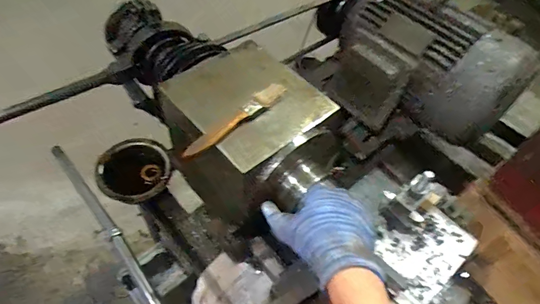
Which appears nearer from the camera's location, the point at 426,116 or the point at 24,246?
the point at 426,116

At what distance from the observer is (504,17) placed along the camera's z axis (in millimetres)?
1142

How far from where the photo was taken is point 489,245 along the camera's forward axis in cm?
59.0

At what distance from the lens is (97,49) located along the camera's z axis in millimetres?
677

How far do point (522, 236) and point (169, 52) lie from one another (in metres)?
0.576

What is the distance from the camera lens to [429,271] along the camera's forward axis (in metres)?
0.461

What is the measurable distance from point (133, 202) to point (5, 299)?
967mm

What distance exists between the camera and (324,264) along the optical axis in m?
0.353

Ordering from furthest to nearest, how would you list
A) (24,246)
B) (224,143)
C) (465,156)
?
(24,246) > (465,156) > (224,143)

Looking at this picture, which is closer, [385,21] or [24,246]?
[385,21]

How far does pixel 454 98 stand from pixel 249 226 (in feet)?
1.253

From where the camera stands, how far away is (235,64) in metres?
0.518

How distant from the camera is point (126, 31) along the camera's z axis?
0.611 meters

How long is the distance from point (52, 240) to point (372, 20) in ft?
4.380

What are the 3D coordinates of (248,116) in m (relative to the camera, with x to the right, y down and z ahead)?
(-0.026, -0.042, 0.455)

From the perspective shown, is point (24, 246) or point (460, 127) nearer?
point (460, 127)

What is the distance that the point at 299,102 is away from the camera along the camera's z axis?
0.480 meters

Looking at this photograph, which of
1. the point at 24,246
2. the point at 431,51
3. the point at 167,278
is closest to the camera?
the point at 431,51

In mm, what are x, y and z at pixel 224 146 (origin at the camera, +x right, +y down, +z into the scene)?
(-52, -6, 440)

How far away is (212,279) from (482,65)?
54.5 cm

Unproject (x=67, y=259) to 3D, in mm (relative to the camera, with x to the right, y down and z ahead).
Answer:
(-720, 382, 1364)

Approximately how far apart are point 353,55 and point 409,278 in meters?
0.374

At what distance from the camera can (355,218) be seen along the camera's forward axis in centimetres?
38.4
